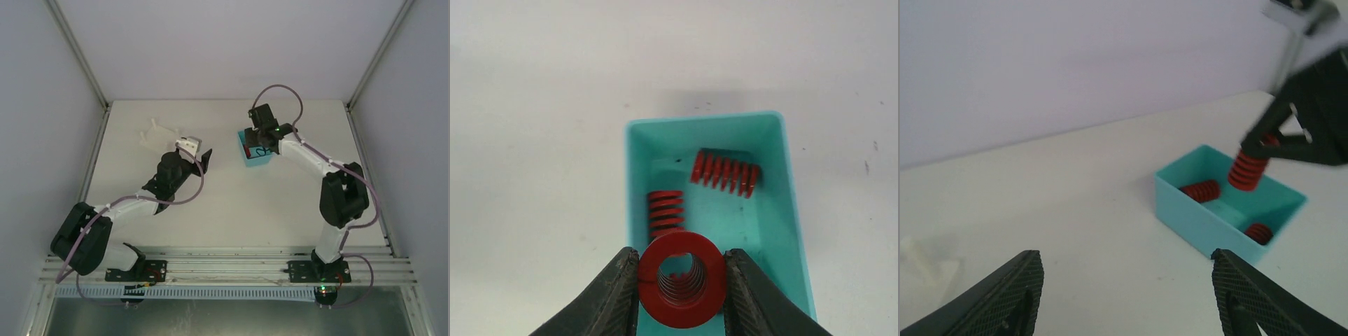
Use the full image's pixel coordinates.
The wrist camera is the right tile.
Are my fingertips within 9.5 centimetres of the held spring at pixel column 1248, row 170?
no
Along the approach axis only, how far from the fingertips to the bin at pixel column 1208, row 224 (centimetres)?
15.9
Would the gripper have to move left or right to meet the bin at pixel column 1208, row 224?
right
